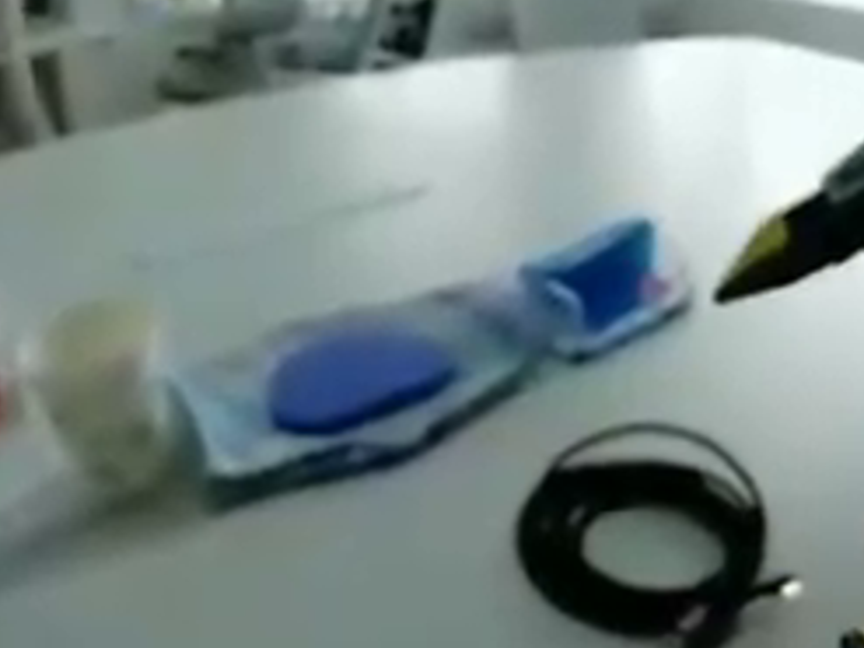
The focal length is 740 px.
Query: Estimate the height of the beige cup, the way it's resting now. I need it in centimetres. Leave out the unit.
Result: 8
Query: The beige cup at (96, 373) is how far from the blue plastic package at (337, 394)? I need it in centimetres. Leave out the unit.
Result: 14
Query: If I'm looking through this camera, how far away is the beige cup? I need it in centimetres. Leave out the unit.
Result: 30
